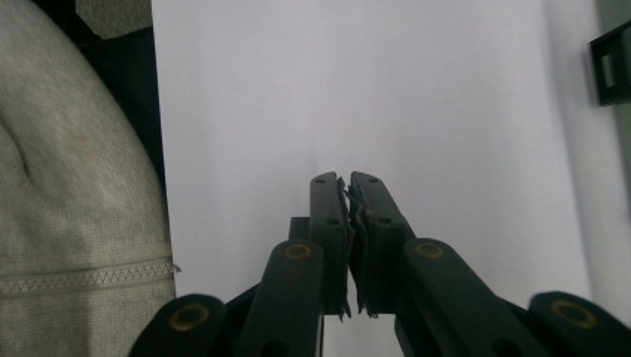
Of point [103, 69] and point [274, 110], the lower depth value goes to point [274, 110].
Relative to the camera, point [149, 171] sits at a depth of 18.9 centimeters.
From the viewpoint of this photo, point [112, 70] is 23.4 centimeters away.
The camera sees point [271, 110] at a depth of 13.4 centimeters.
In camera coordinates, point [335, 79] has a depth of 13.5 centimeters.
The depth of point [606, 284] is 13.2 centimeters.
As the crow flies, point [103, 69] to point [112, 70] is 0.8 centimeters.
